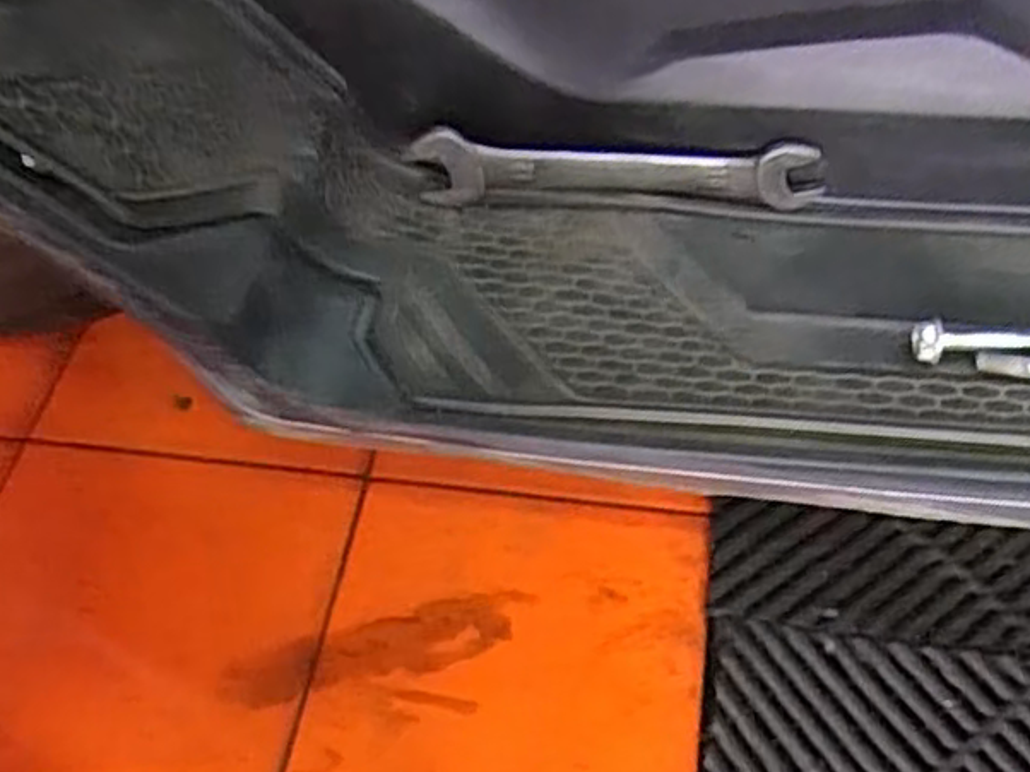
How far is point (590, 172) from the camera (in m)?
0.331
